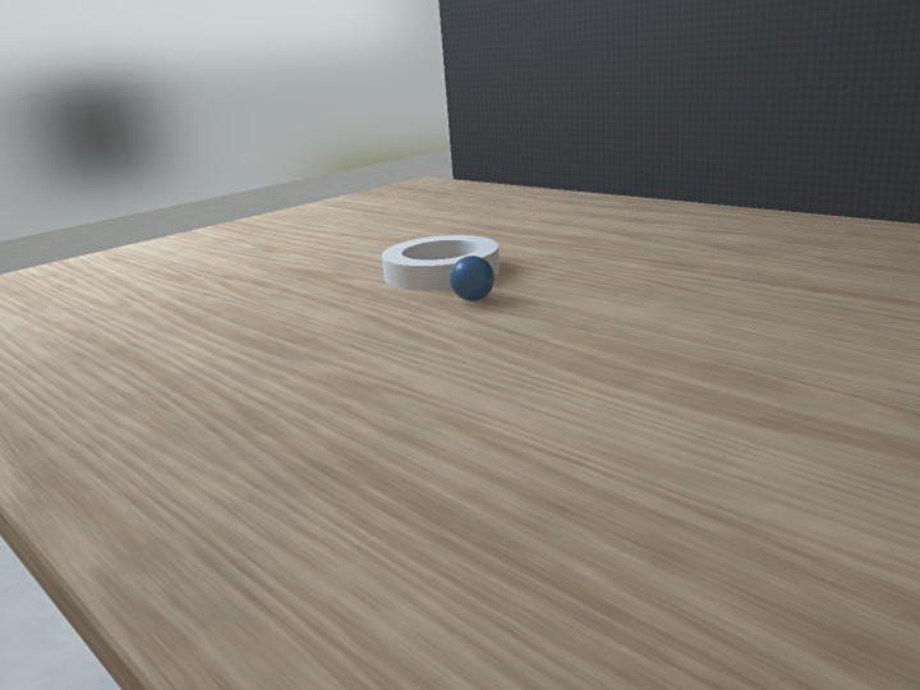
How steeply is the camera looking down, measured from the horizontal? About 21°
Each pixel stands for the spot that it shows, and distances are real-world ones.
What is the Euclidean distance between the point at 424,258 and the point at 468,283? About 6.1 inches
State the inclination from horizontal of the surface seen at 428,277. About 90°
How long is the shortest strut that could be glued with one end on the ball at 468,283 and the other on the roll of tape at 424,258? About 0.9 inches
